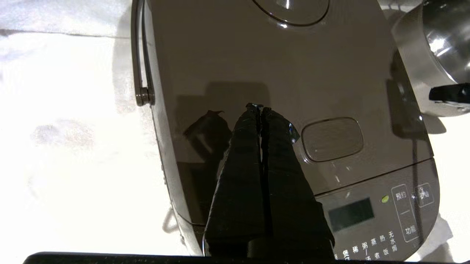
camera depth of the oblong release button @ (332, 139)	7.3 inches
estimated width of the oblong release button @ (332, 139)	1.2 inches
